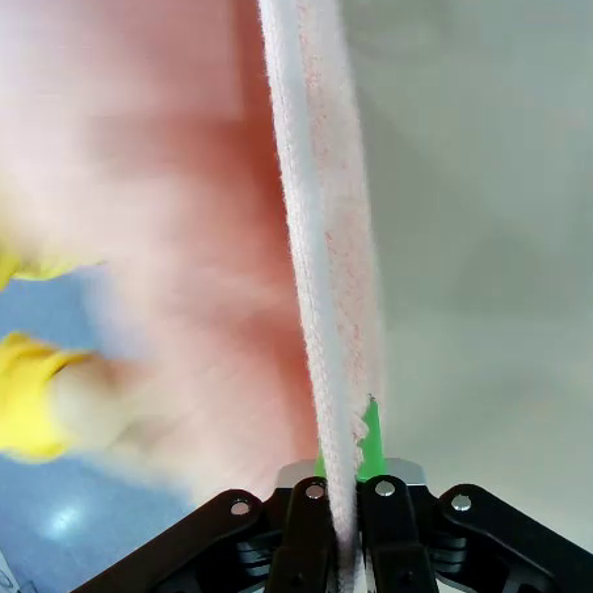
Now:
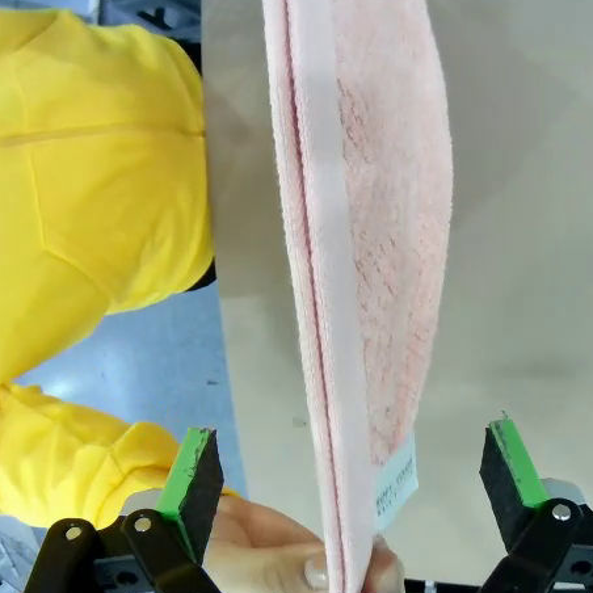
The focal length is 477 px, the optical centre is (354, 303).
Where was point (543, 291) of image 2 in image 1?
[496, 296]
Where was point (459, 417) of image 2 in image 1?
[413, 431]
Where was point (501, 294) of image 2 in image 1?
[452, 300]
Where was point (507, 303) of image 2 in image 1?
[458, 310]
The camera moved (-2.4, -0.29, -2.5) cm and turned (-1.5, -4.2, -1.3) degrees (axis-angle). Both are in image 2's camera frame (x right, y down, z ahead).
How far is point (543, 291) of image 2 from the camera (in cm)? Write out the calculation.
In image 1: (496, 296)
Lens distortion: too large to triangulate
Depth ≈ 49.5 cm
